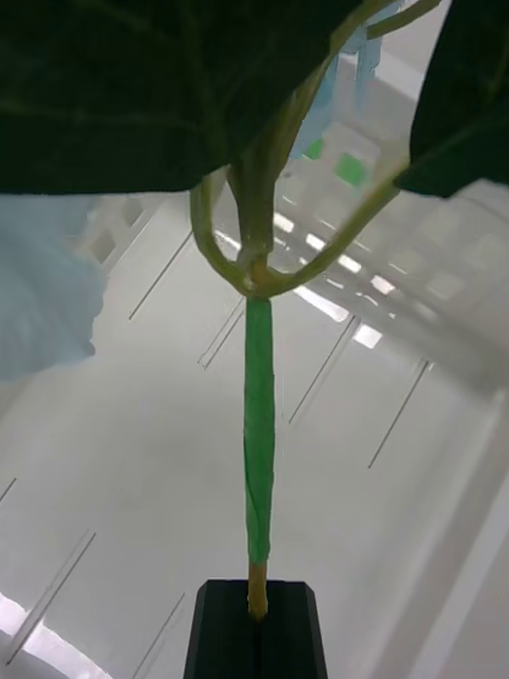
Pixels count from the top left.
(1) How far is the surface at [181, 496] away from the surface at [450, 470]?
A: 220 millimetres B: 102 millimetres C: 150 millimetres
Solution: C: 150 millimetres
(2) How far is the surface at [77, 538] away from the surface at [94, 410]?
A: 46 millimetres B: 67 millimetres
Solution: B: 67 millimetres
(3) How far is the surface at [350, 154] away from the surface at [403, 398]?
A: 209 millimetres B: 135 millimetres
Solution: B: 135 millimetres
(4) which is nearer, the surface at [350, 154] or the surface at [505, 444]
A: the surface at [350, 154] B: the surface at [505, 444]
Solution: A: the surface at [350, 154]
